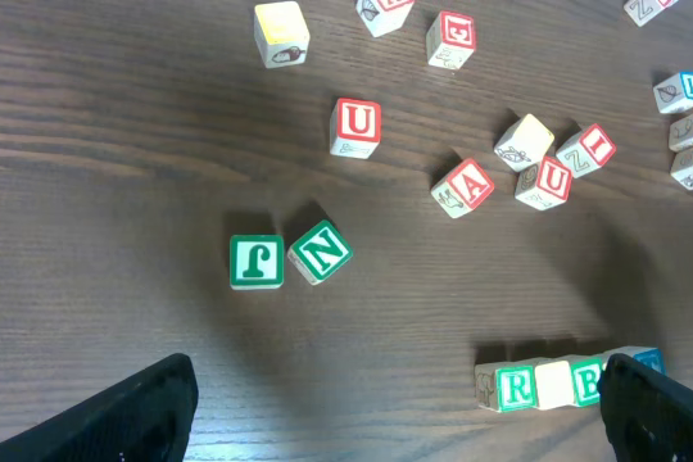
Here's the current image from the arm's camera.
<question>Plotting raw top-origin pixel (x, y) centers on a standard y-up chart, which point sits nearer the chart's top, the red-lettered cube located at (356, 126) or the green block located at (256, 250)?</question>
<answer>the green block</answer>
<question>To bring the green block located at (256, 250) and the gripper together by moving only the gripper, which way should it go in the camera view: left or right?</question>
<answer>left</answer>
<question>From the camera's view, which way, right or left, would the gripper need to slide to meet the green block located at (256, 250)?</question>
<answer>left</answer>
